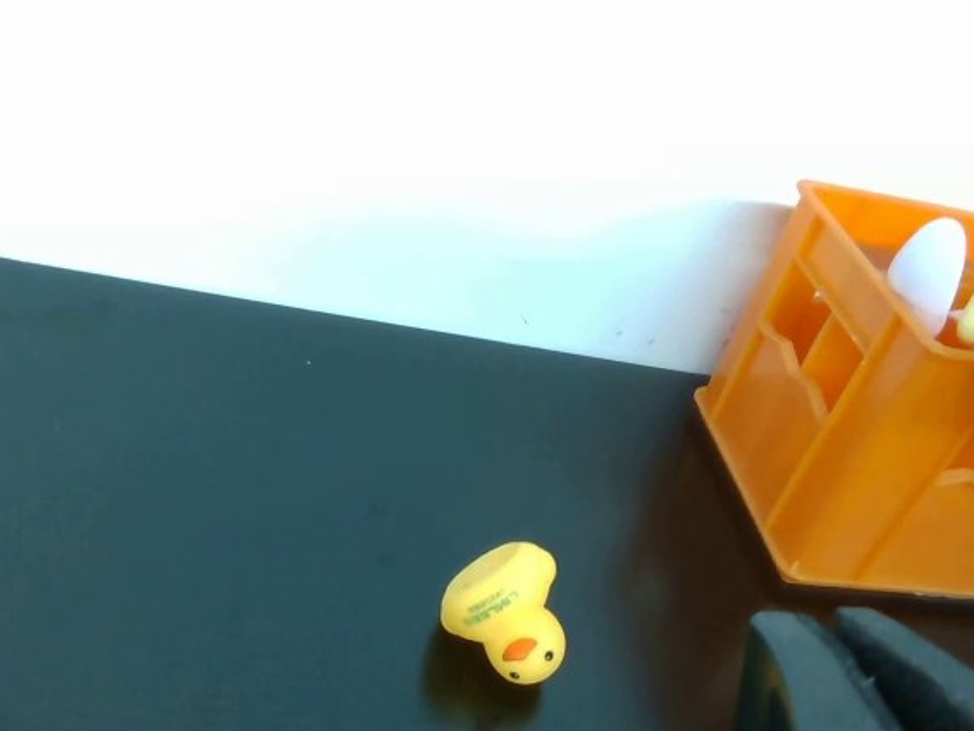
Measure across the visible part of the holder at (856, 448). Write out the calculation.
True size ≈ 19.4 cm
Edge pixels: (834, 184), (834, 587)
Size in pixels = 587 - 184 = 403 px
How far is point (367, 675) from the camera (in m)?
0.387
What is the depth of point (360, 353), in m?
0.556
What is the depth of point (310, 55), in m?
0.486
